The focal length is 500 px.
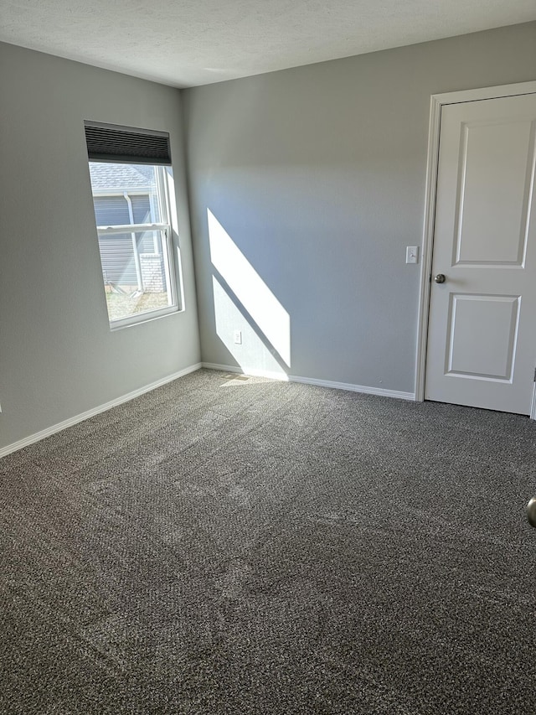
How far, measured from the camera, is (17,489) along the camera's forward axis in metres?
2.79

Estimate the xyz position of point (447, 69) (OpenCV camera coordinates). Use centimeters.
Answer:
(116, -185, 321)

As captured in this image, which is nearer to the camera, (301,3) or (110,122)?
(301,3)

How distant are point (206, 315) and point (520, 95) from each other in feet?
9.72

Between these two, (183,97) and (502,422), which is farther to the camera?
(183,97)

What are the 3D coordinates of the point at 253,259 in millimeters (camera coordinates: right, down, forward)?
(-126, -841, 4270)

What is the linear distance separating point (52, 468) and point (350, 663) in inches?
82.9

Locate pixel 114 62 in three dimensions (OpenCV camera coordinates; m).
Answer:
(-1.05, -2.01, 3.39)

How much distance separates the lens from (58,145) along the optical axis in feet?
10.8

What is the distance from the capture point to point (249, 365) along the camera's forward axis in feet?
15.1

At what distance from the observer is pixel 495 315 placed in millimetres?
3441

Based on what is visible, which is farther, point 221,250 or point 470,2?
point 221,250

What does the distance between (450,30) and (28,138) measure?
267 centimetres

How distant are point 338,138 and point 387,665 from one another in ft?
10.8

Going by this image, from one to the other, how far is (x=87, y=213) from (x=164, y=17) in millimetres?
1423

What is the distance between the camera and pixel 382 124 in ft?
11.4

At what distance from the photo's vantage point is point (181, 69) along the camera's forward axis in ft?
11.8

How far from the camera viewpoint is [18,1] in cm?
235

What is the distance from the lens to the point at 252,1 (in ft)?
7.95

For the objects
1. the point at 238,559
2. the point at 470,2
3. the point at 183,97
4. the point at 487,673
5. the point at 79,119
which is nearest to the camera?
the point at 487,673

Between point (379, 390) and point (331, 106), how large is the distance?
216 cm

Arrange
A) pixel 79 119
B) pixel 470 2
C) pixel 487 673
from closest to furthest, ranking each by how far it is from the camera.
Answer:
pixel 487 673, pixel 470 2, pixel 79 119

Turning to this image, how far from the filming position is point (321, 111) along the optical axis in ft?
12.0
